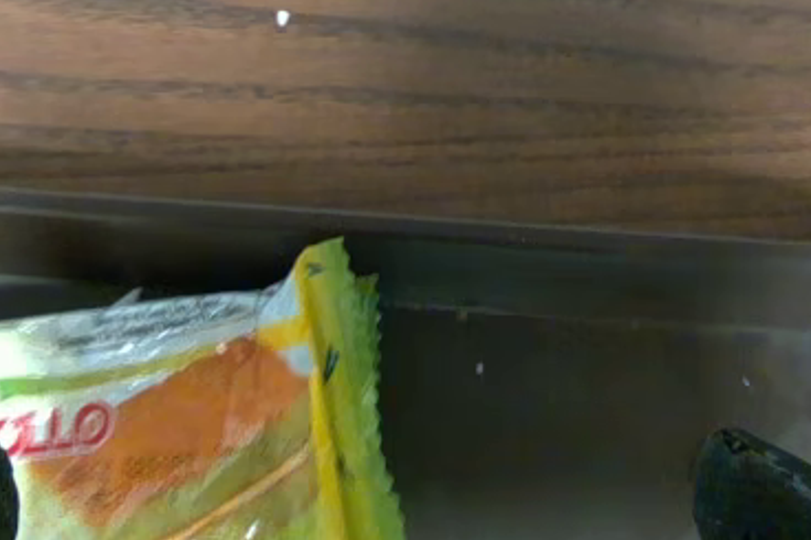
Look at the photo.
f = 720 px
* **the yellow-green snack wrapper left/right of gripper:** Left
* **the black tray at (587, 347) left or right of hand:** Right
